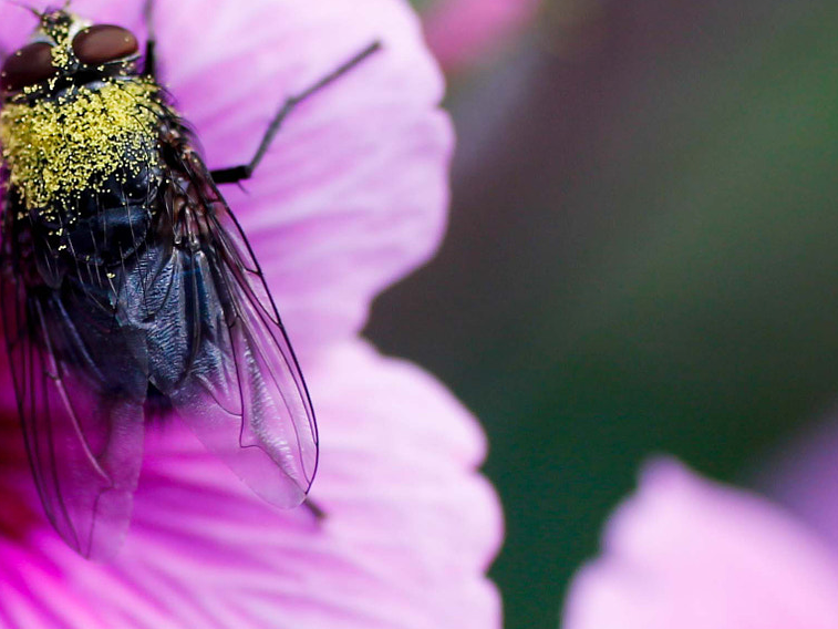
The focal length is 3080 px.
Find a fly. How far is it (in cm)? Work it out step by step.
Location: (135, 284)
Opposite edges: (66, 11), (125, 533)
Size in pixels = √((125 − 66)² + (533 − 11)²) = 525 px
Physical size ≈ 1.1 cm
Depth = focal length × physical size / size in pixels = 3080 × 1.1 / 525 = 6.5 cm
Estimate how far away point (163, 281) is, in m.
0.063
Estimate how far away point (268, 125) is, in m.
0.061
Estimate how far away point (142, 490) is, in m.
0.063
